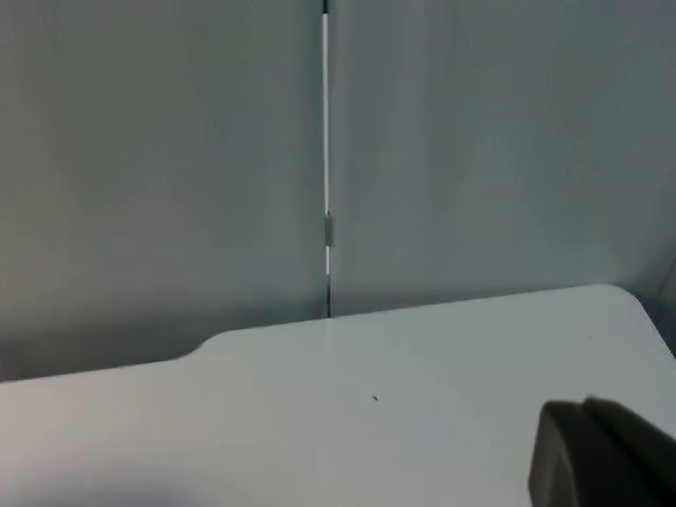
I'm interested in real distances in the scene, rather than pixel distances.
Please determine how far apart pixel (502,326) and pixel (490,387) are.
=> 8.4 centimetres
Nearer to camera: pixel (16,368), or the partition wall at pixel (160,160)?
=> The partition wall at pixel (160,160)
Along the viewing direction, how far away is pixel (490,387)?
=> 66.9 centimetres
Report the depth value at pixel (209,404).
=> 66.2 centimetres
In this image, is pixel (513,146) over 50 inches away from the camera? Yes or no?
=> No
